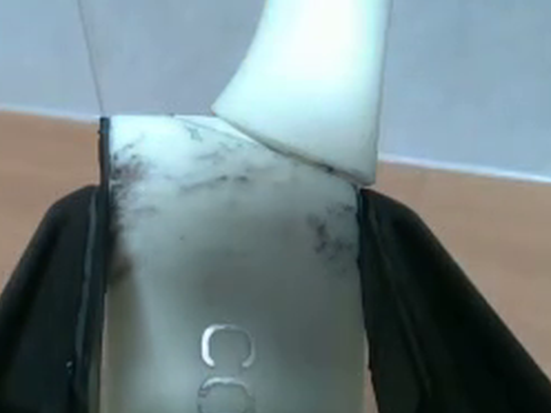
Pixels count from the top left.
- depth of the spatula at <236, 387> (centimetres): 12.3
- nearer of the spot at pixel <292, 54> and the spot at pixel <449, 203>: spot at pixel <292, 54>
- lens-to-spot at pixel <23, 180> distance (centimetres): 69.3
- viewer distance to the spot at pixel <276, 94> (centimetres): 13.0
